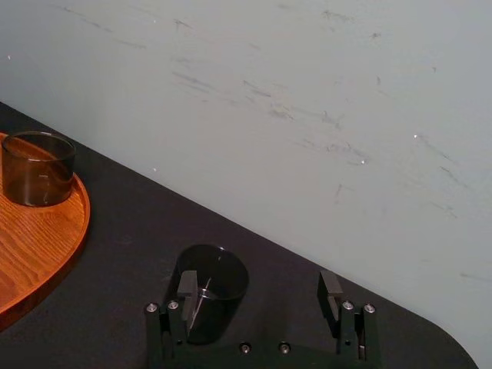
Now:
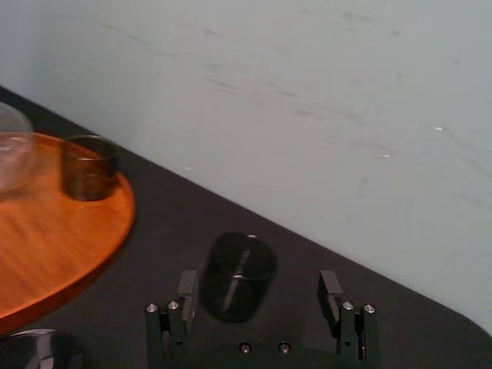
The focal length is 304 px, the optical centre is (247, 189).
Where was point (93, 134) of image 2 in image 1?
[46, 130]
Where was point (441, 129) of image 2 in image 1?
[417, 137]
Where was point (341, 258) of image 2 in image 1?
[315, 266]
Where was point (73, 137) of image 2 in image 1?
[23, 134]
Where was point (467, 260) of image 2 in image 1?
[437, 269]
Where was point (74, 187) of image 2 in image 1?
[21, 191]
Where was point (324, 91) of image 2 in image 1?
[300, 93]
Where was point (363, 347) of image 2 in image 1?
on the gripper
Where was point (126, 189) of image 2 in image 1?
[81, 193]
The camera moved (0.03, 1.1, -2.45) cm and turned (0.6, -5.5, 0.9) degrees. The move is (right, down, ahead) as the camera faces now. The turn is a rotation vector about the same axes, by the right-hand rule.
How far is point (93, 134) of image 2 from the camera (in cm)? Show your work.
Match in image 1: (46, 130)
Lens distortion: small
With the camera's turn undone = (46, 130) rotated by (-0.6, 5.5, -0.9) degrees = (85, 139)
Disparity in x = 85 - 93 = -8 px, too small to triangulate
Depth ≈ 54.8 cm
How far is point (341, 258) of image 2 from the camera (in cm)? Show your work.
Match in image 1: (315, 266)
Lens distortion: small
With the camera's turn undone = (315, 266) rotated by (-0.6, 5.5, -0.9) degrees = (348, 270)
Disparity in y = 270 - 258 = 12 px
Pixels from centre = 270 - 189 = 81 px
Depth = (focal length × move down - pixels from centre × move ahead) / disparity = (304 × 1.1 - 81 × (-2.45)) / 12 = (334.4 - (-198.45)) / 12 = 532.85 / 12 = 44.4 cm
